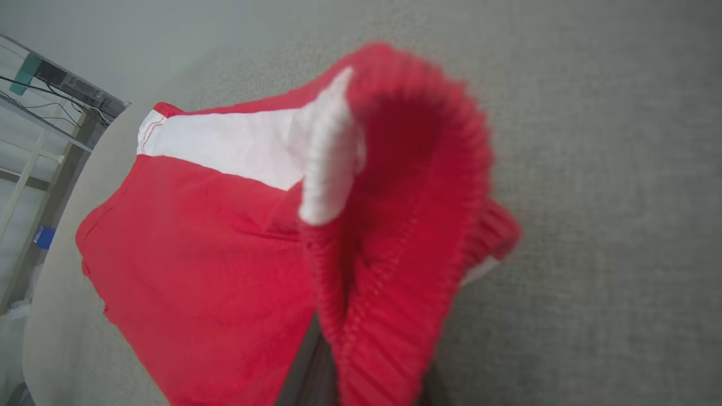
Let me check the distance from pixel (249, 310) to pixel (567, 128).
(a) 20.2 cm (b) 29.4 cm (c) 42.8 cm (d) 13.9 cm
(d)
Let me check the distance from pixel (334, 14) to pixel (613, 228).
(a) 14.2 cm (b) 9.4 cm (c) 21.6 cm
(c)
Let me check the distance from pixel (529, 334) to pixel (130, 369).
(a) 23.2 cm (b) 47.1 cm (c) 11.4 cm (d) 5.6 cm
(a)
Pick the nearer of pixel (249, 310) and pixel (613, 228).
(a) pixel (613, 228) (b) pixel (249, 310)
(a)
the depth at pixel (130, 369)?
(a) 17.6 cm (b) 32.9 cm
(a)
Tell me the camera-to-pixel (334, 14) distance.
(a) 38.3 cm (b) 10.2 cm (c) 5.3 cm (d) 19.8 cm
(d)
